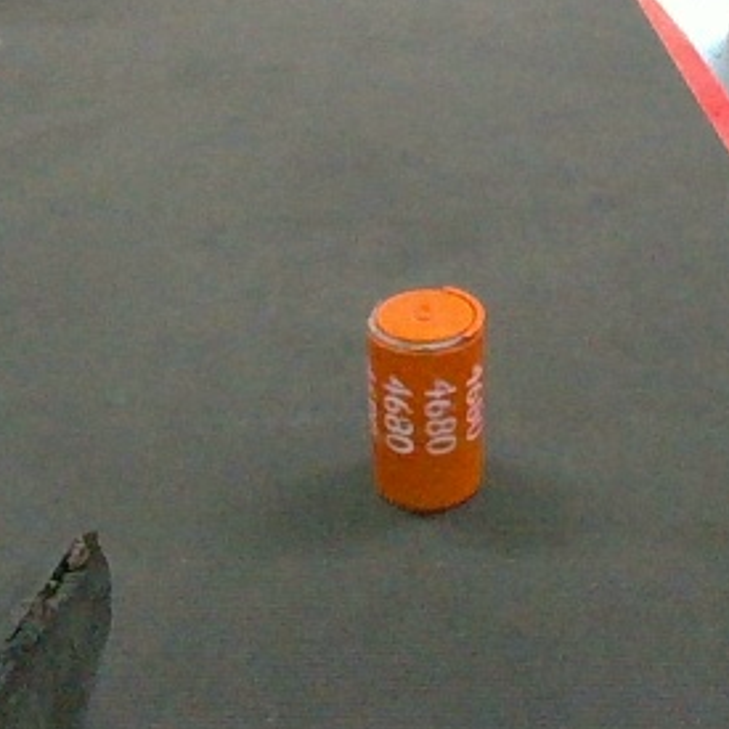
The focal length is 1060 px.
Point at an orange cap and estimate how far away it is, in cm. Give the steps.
Position in the image: (425, 396)
Endpoints: (426, 290), (426, 512)
Size in pixels = 512 - 290 = 222 px
True size: about 8.8 cm
Depth = focal length * true size / size in pixels = 1060 * 8.8 / 222 = 42.0 cm
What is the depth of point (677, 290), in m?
0.588
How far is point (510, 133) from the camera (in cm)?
81.2
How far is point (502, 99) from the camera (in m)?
0.882
